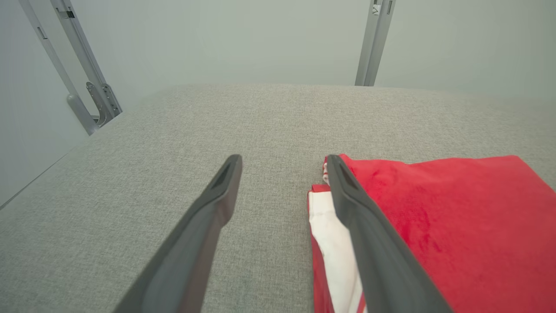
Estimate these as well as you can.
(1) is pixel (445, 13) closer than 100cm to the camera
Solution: yes
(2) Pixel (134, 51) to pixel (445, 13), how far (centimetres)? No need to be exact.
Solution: 103cm
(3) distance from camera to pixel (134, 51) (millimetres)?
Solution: 757mm
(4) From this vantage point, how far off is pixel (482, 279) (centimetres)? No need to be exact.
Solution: 13cm
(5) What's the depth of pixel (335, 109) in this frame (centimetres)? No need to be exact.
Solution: 34cm
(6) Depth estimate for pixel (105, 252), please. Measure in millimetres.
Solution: 173mm
